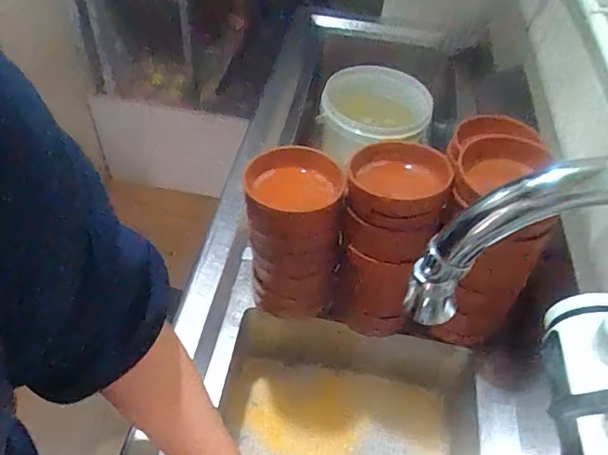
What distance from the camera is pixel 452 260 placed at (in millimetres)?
247

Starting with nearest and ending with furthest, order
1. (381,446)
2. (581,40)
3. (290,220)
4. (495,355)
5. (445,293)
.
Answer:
(445,293), (290,220), (495,355), (381,446), (581,40)

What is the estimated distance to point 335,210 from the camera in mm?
565

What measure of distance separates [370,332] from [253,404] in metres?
0.250

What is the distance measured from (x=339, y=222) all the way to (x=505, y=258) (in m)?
0.192

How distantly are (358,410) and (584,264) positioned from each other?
382mm

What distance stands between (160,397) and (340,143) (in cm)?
85.7

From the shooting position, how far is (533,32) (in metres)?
1.018

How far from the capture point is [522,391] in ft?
2.187

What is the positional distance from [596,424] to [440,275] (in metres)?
0.149

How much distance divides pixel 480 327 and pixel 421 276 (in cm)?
43.3

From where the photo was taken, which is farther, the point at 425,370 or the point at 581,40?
the point at 581,40

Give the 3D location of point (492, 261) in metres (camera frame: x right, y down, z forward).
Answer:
(0.215, 0.039, 0.570)

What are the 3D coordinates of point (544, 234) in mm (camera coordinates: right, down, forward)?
(250, 7, 520)

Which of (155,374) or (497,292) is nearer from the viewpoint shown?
(155,374)

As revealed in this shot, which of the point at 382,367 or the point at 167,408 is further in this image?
the point at 382,367

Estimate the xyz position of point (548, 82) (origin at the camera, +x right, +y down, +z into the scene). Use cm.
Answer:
(55.5, -33.1, 113.8)

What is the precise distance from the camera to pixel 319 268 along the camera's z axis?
2.020 feet

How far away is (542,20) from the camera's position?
945 millimetres

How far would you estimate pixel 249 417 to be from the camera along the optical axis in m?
0.774

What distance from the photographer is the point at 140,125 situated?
3.291 feet

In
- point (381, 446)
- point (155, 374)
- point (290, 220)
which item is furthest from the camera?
point (381, 446)

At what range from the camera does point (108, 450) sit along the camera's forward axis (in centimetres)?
119.1
